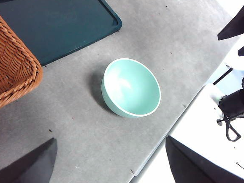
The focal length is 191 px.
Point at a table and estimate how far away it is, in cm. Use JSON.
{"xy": [79, 129], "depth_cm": 33.7}
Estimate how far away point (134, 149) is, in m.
0.366
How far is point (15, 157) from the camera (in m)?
0.279
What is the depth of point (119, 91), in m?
0.410
